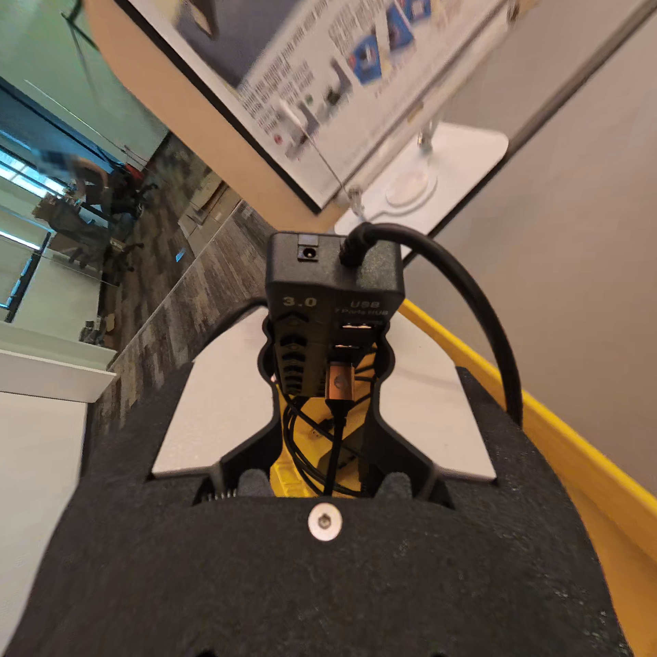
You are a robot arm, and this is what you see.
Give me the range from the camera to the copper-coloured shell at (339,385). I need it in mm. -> around 135 millimetres
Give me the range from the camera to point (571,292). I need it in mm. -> around 259 millimetres
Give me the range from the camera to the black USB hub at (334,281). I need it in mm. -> around 85 millimetres
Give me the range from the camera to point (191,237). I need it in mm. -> around 2904 millimetres
